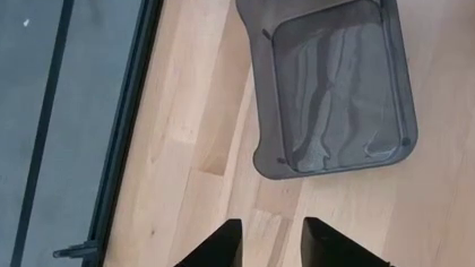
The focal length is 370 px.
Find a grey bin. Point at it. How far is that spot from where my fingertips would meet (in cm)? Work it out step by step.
Where the fingertips would meet: at (272, 238), depth: about 11.0 cm
Grey bin: at (336, 80), depth: about 39.1 cm
Ahead = object depth - fingertip depth = 39.1 - 11.0 = 28.1 cm
Right of the fingertips: about 9.4 cm
Down from the fingertips: about -11.9 cm
Distance = sqrt(ahead^2 + right^2 + down^2) = sqrt(28.1^2 + 9.4^2 + (-11.9)^2) = 31.9 cm
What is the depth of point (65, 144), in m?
1.78
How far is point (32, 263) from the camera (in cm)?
183.4
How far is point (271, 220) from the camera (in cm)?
41.2
